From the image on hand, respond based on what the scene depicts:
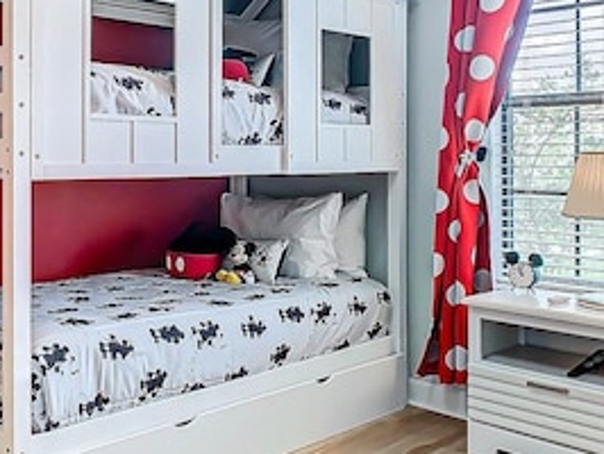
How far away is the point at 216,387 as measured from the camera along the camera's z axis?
2808 mm

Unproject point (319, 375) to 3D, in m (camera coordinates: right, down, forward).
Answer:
(0.05, 0.60, 3.25)

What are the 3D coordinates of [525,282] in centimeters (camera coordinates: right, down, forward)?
(84, 20, 324)

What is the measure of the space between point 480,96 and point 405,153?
0.50m

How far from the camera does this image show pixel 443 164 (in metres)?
3.53

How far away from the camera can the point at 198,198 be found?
4051mm

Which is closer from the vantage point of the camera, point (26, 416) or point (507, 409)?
point (26, 416)

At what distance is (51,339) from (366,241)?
189 centimetres

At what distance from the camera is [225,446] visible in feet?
9.33

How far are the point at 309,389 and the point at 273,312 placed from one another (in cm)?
37

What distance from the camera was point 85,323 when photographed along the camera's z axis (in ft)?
8.27

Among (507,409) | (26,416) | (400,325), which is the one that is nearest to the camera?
(26,416)

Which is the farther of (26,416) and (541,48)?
(541,48)

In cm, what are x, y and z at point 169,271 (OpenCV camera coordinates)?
(-62, 20, 351)

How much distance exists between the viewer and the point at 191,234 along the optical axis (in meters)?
3.64

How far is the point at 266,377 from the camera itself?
301 centimetres

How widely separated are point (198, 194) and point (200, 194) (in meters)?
0.02

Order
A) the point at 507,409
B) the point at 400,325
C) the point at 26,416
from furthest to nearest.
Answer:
the point at 400,325 > the point at 507,409 > the point at 26,416

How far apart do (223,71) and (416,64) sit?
119 centimetres

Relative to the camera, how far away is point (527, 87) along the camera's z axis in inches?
137

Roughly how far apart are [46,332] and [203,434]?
70 centimetres

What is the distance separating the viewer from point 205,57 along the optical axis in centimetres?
271

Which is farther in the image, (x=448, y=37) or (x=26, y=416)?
(x=448, y=37)
